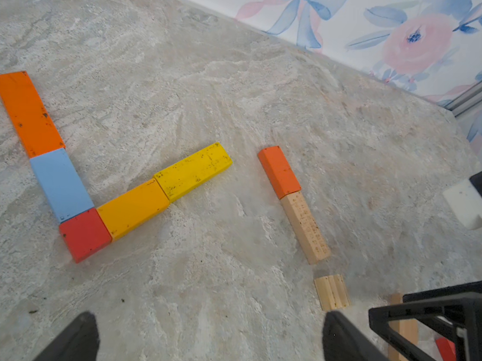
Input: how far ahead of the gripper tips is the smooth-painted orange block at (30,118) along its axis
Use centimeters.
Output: roughly 18.4 cm
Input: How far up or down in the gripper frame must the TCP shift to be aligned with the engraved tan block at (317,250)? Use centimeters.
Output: 13.8 cm down
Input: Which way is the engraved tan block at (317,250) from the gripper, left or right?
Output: right
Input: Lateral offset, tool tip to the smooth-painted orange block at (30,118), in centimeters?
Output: 16.3 cm left
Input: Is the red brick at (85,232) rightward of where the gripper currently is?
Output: no
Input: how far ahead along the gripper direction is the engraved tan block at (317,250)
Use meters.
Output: roughly 0.178 m
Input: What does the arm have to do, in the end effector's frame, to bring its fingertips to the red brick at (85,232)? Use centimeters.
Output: 10.2 cm left, 6.6 cm down and 11.9 cm forward
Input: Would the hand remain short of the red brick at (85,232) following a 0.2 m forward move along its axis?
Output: no
